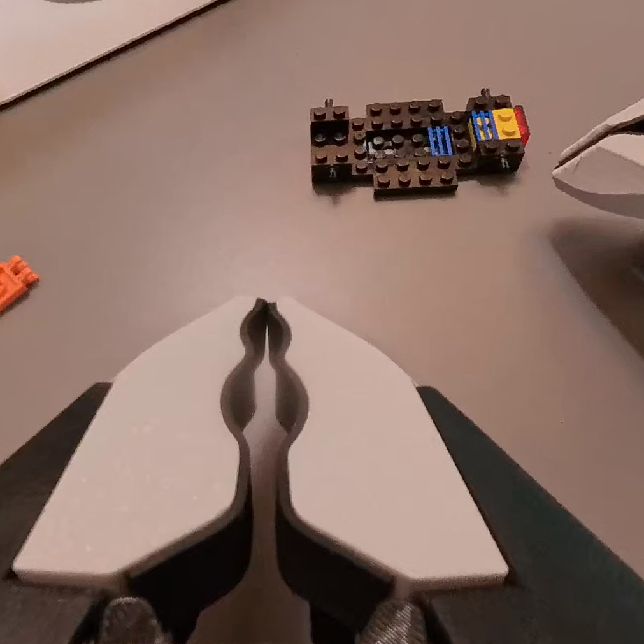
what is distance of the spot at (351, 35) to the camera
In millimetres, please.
258 millimetres.
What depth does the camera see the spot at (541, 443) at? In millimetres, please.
162 millimetres.
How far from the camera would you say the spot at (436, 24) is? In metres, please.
0.260 metres.
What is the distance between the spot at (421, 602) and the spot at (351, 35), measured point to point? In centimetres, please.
26.2 centimetres.
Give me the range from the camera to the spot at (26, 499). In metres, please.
0.067 metres.
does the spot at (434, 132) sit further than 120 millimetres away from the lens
Yes.
